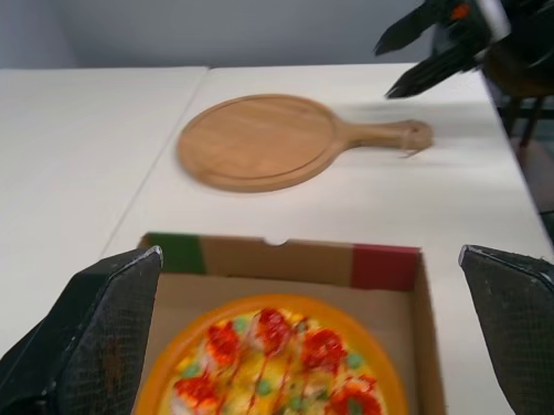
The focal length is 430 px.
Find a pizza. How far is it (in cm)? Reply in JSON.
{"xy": [270, 400], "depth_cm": 26.3}
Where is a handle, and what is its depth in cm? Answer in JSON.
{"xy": [411, 135], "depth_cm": 47.7}
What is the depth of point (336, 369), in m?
0.27
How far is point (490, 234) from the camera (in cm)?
37.5
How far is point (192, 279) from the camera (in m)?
0.36
